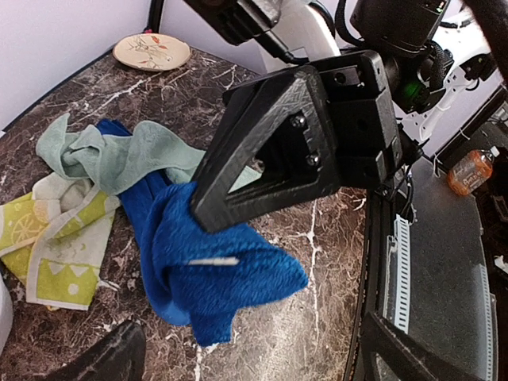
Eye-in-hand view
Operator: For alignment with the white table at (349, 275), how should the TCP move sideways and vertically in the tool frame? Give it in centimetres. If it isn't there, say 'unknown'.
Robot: unknown
Operator: depth of the yellow-green patterned towel at (55, 245)
Give it in centimetres. If it isn't there, say 'unknown'.
Robot: From the look of it, the yellow-green patterned towel at (55, 245) is 28.4 cm from the camera.
Operator: Does the photo show a blue towel? True or false?
Robot: True
